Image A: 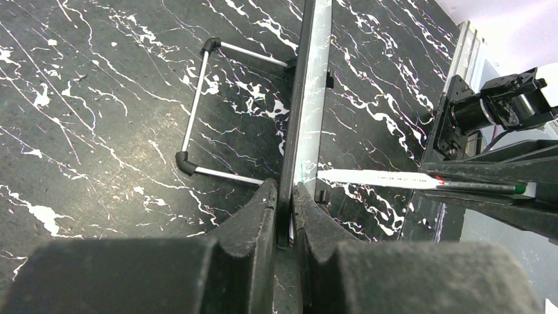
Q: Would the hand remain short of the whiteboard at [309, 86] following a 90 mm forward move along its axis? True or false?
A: False.
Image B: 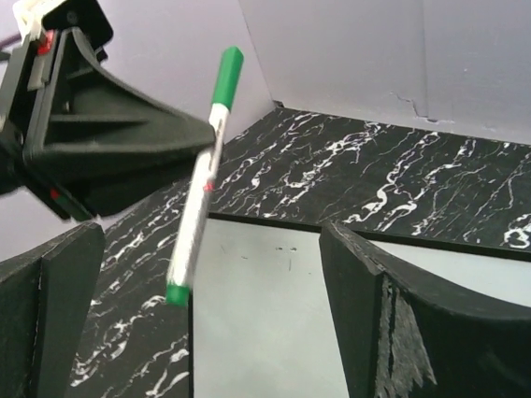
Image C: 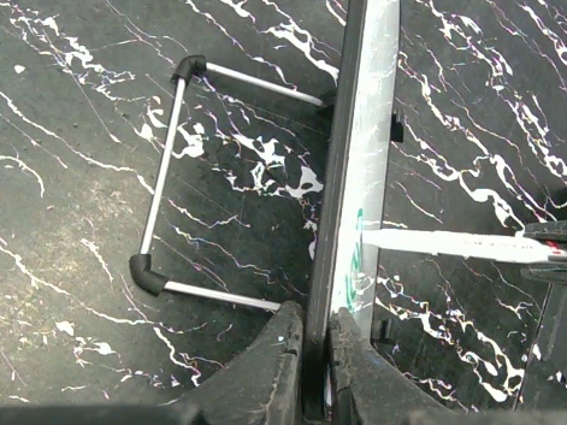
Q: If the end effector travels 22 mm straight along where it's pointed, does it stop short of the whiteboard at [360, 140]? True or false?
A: True.
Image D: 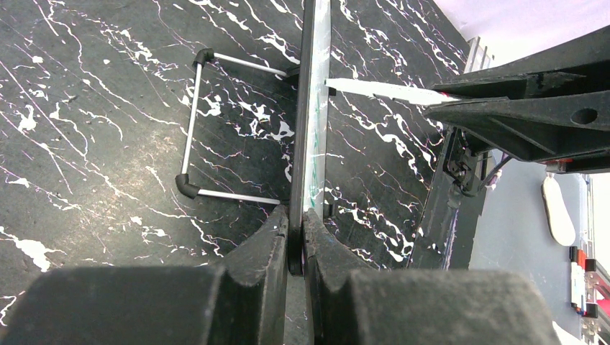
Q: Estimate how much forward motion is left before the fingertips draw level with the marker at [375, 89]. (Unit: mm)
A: 87
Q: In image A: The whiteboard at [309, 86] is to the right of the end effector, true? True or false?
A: True.
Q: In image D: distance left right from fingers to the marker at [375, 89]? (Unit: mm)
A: 51 right
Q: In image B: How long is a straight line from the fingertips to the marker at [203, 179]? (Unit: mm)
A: 37
